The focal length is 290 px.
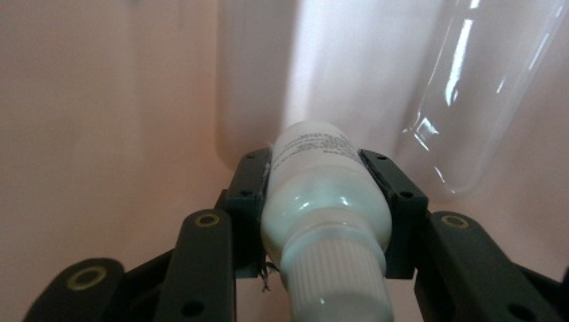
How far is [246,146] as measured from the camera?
0.157 meters

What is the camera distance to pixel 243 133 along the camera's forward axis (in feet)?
0.505

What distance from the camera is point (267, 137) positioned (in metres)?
0.154

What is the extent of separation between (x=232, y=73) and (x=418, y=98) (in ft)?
0.292

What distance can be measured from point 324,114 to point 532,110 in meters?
0.095

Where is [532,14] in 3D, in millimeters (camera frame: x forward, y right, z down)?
(119, 101, -60)

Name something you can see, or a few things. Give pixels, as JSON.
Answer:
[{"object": "clear tube", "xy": [470, 101]}, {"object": "small white bottle", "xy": [326, 195]}]

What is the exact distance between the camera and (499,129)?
0.140 meters

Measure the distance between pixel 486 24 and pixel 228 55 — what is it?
0.368 feet

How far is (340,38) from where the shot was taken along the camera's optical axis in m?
0.129

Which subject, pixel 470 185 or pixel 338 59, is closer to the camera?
pixel 338 59

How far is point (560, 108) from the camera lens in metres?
0.124

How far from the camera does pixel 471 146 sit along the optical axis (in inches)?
5.75

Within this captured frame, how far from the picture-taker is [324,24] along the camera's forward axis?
0.128 meters

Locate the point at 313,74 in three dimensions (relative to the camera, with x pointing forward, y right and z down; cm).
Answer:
(13.7, 1.4, -4.1)
